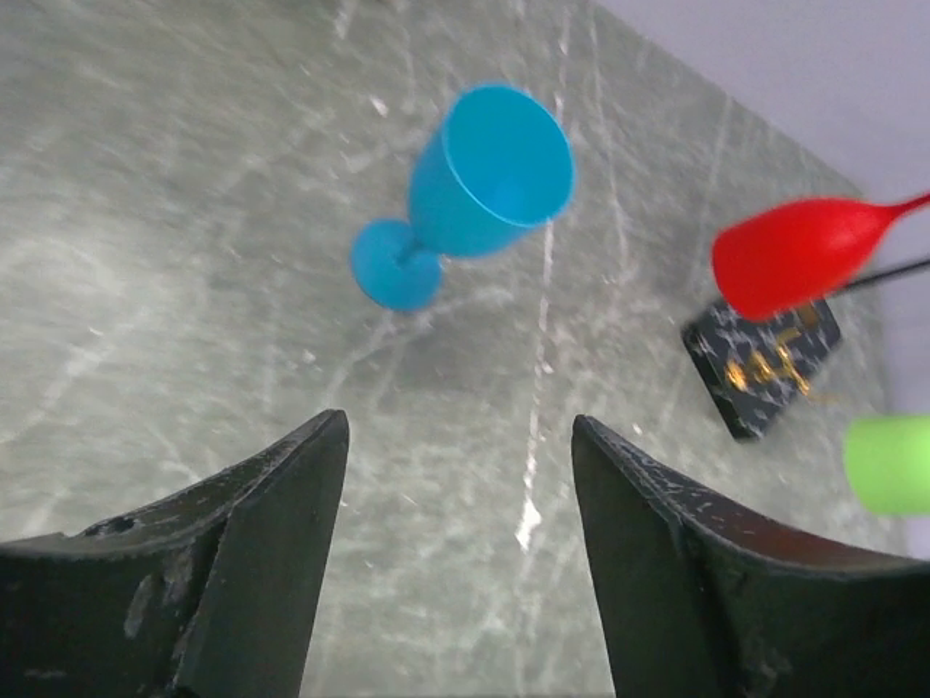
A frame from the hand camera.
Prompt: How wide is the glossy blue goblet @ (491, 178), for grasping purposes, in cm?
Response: 6.6 centimetres

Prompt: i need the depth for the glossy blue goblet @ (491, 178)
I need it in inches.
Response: I'd say 14.3 inches.

